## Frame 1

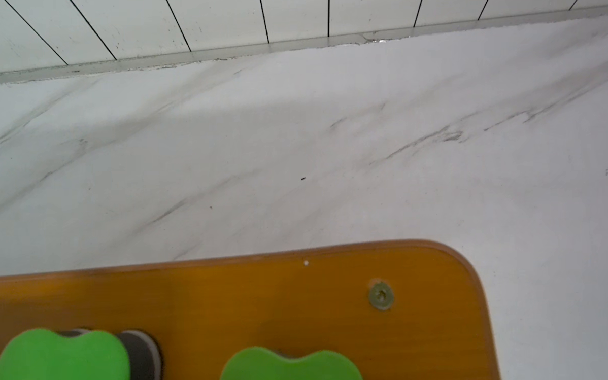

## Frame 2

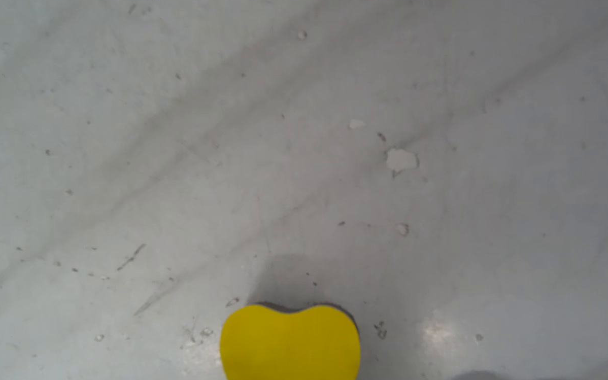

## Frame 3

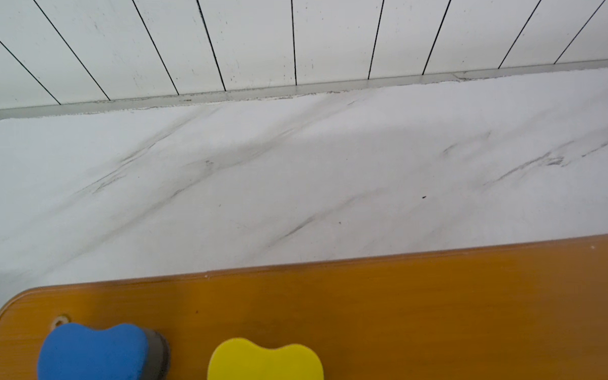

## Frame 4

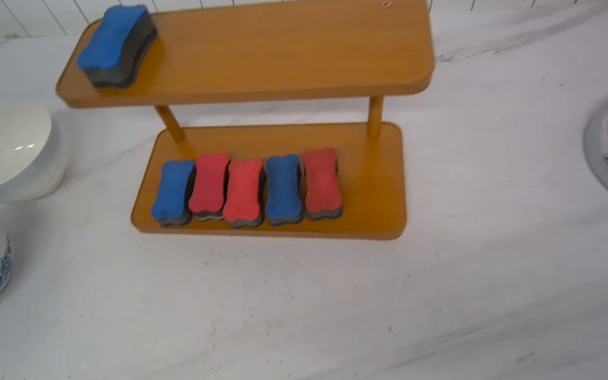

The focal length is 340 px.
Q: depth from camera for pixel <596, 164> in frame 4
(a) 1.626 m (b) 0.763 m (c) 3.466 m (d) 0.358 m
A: d
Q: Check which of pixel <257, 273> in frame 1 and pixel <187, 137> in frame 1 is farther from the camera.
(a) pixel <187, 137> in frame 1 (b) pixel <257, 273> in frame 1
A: a
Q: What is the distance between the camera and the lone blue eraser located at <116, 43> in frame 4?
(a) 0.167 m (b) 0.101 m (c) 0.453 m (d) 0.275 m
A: d
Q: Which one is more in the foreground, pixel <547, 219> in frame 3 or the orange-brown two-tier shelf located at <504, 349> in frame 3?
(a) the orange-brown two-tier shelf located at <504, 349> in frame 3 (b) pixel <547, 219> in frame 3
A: a
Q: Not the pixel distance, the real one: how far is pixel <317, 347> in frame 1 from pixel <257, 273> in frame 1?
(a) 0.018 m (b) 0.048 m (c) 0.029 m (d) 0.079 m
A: c
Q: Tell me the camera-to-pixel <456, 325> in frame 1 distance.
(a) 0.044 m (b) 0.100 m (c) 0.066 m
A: b
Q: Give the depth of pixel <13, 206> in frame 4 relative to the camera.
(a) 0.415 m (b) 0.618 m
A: a
